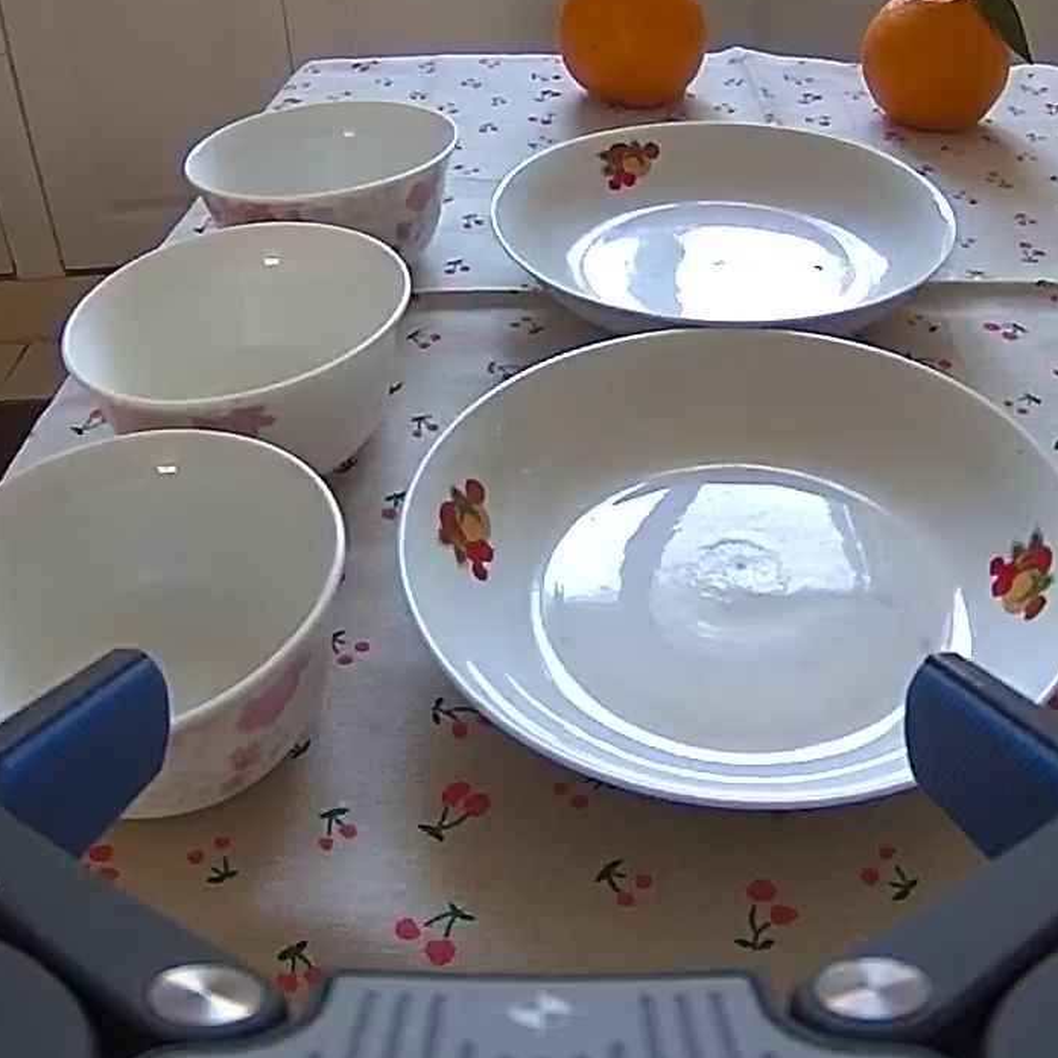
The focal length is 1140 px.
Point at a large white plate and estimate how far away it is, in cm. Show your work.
Position in the image: (690, 219)
Edge pixels: (494, 225), (955, 228)
Span in the image = √((955 − 494)² + (228 − 225)²) = 461 px
Real span ≈ 18.1 cm
Distance from the camera = focal length × real span ÷ span in the image = 1140 × 18.1 ÷ 461 = 44.8 cm
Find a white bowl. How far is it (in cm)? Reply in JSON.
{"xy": [690, 563], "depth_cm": 31.3}
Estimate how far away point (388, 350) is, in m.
0.336
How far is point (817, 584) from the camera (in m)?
0.303
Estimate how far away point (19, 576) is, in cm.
27.2
